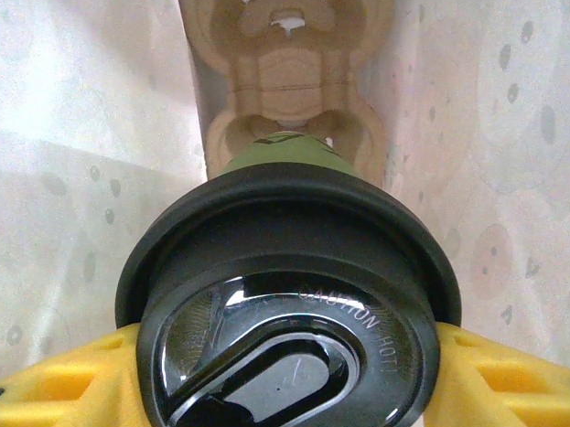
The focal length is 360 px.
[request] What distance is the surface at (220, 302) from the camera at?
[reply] 7.1 cm.
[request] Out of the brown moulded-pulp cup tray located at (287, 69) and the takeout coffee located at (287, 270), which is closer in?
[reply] The takeout coffee.
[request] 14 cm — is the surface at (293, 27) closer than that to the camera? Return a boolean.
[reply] False
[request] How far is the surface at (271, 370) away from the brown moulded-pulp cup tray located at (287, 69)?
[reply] 17.2 cm.
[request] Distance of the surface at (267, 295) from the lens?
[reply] 7.0 cm.
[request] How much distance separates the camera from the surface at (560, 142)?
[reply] 9.0 cm.
